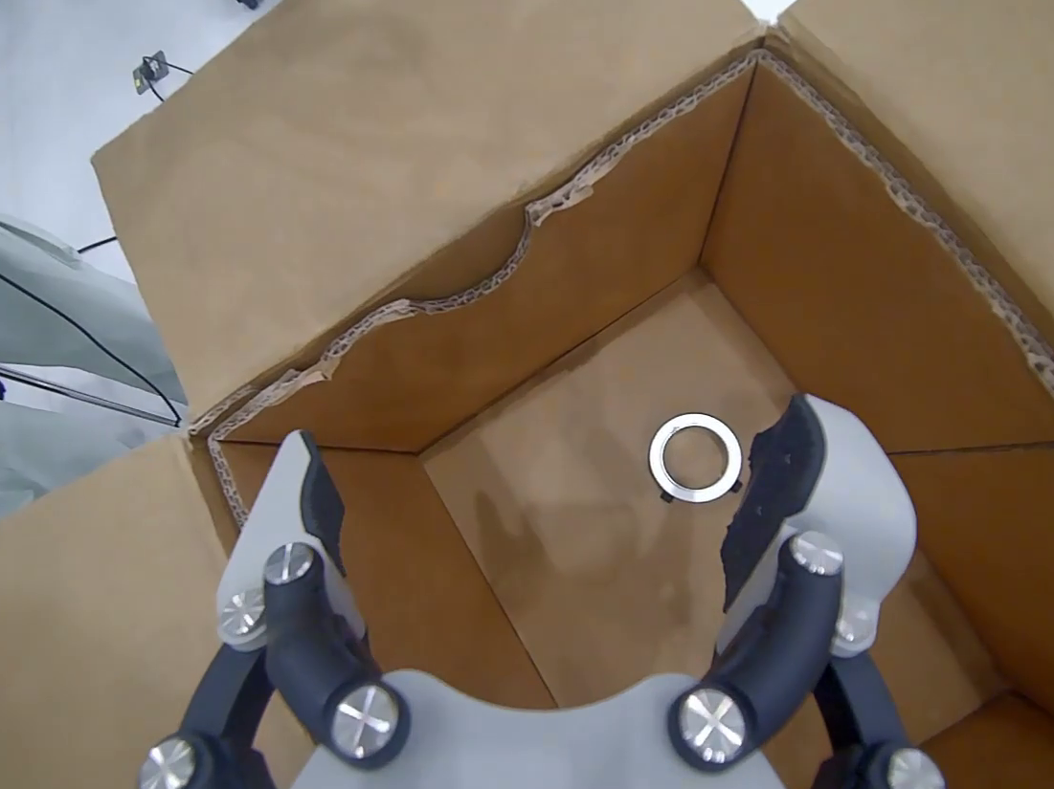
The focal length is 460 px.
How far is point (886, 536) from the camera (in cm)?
7.9
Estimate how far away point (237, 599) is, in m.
0.081
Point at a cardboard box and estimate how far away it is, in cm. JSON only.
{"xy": [511, 196], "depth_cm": 13.9}
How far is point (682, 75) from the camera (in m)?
0.133
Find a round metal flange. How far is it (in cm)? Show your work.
Pixel: (724, 484)
Opposite edges: (695, 413), (695, 502)
Apparent span = 502 − 413 = 89 px
Real span ≈ 4.9 cm
Distance = focal length × real span ÷ apparent span = 460 × 4.9 ÷ 89 = 25.3 cm
